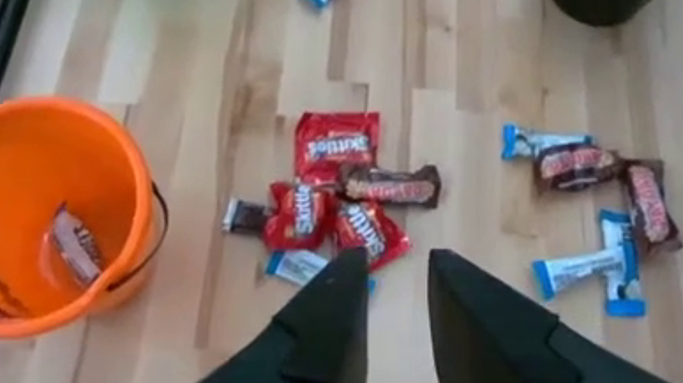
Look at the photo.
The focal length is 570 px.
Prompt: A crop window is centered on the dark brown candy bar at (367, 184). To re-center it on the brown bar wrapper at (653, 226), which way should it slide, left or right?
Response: right

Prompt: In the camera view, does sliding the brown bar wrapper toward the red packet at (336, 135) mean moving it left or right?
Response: left

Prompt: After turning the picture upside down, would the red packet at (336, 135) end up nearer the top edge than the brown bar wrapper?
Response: no

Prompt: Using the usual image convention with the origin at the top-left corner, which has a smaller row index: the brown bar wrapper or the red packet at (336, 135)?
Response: the red packet

